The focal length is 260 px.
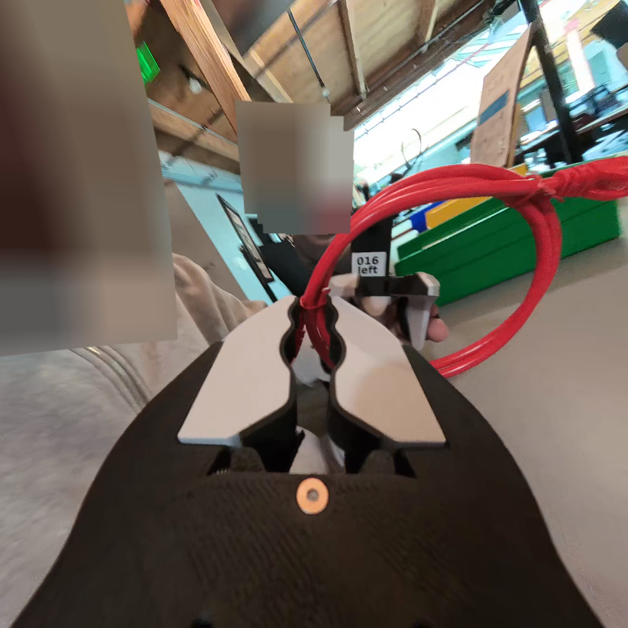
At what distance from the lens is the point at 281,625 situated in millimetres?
37

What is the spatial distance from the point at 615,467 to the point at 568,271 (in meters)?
0.288

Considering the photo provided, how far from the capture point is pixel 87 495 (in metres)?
0.053

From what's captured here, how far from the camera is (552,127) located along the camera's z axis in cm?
337.6

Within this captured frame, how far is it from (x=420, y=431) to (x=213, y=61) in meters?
2.477

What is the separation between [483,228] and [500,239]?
30mm

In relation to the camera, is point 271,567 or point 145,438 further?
point 145,438

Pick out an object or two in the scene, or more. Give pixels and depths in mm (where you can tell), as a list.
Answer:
- cable (550, 271)
- green bin (493, 251): 385 mm

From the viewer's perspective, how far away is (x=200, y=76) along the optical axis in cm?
314.4

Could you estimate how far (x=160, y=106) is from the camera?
10.732 ft

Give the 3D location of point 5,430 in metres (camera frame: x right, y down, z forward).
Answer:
(-0.194, 0.073, 0.166)

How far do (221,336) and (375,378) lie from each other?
1.047 ft

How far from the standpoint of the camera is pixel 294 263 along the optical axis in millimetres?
1315

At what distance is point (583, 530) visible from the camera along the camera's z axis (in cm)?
12.6

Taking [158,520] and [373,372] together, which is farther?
[373,372]

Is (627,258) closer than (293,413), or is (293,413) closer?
(293,413)

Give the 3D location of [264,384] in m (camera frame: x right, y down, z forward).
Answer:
(-0.015, 0.021, 0.079)

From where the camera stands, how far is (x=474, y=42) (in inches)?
185.42
